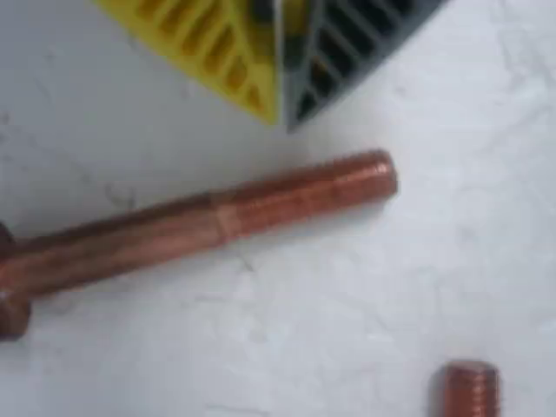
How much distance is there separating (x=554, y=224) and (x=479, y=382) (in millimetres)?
66

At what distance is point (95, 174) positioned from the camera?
16.1cm

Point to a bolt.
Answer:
[201,221]

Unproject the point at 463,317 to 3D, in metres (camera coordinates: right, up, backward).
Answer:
(0.071, -0.042, -0.145)

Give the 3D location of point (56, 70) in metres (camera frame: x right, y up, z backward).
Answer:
(-0.090, 0.056, -0.168)

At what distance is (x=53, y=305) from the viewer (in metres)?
0.154

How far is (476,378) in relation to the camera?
13.1 cm

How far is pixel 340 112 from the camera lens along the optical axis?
0.161m

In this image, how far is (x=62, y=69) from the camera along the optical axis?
16.8 centimetres

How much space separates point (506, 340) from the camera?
0.143 m

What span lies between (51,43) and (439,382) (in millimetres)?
205

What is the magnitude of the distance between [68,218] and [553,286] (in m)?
0.187

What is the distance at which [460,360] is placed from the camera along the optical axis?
5.64 inches

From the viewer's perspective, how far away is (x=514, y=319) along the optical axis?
0.473 ft
